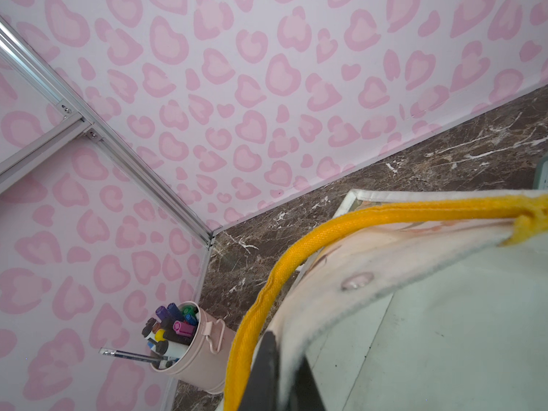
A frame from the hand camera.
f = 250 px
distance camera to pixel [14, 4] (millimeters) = 441
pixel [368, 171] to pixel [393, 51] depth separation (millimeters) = 90
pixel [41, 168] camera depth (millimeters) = 454
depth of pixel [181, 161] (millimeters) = 621
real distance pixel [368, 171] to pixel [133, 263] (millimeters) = 554
